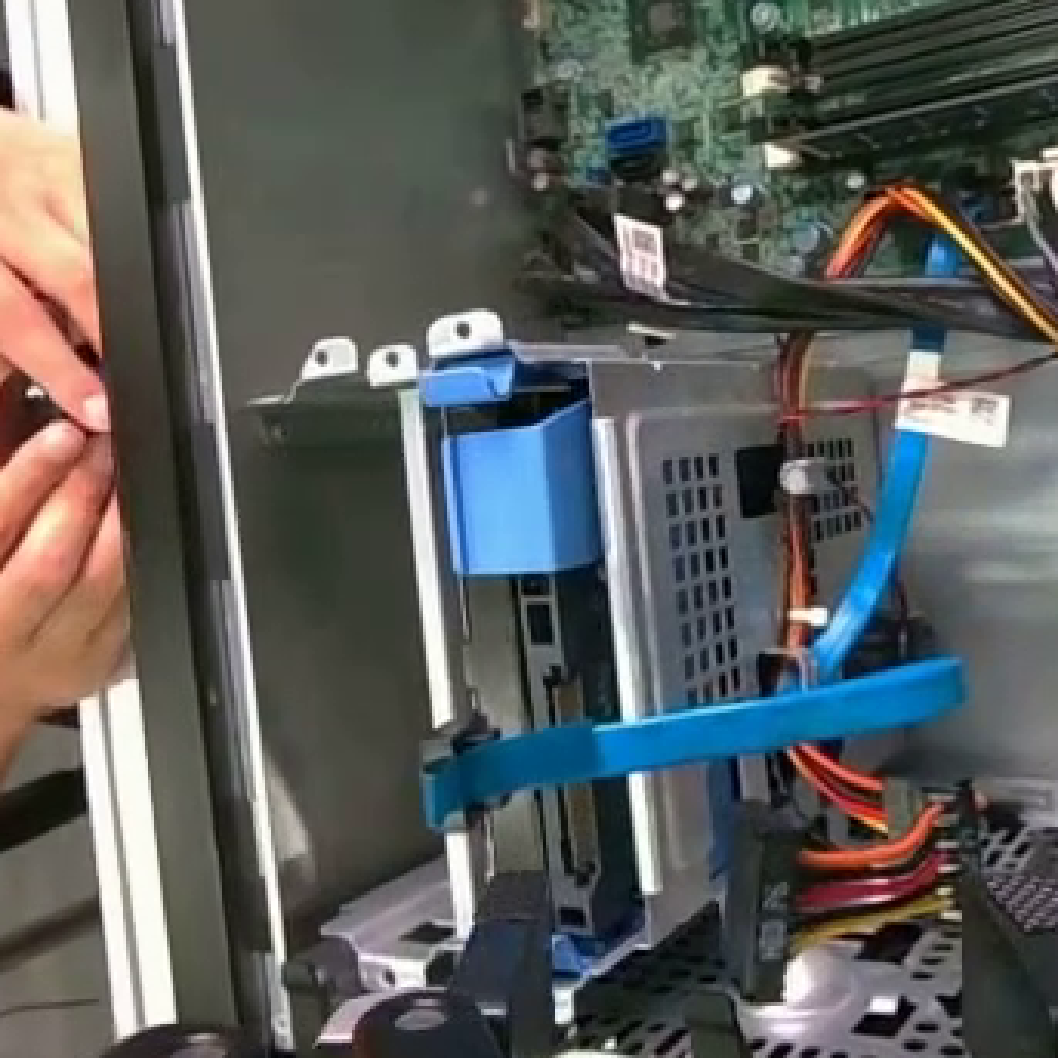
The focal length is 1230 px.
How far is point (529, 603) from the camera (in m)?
0.226
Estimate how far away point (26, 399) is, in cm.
46.4
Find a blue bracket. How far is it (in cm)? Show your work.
Pixel: (899, 695)
Opposite edges: (423, 792), (963, 676)
Size in the image = √((963 - 423)² + (792 - 676)²) = 552 px
Physical size ≈ 8.6 cm
Depth = focal length × physical size / size in the image = 1230 × 8.6 / 552 = 19.2 cm
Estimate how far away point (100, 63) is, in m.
0.245
